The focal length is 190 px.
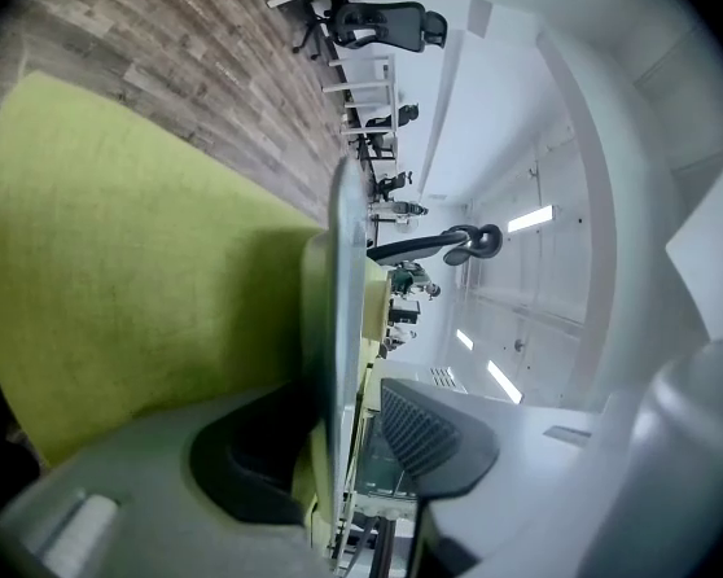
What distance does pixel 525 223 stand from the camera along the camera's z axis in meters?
2.543

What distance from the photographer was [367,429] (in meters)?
0.383

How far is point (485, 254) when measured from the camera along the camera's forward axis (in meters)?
0.584

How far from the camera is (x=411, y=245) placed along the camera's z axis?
1.828 ft

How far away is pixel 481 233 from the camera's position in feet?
2.194

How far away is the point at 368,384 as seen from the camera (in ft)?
1.494

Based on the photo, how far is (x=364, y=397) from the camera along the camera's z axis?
400 mm
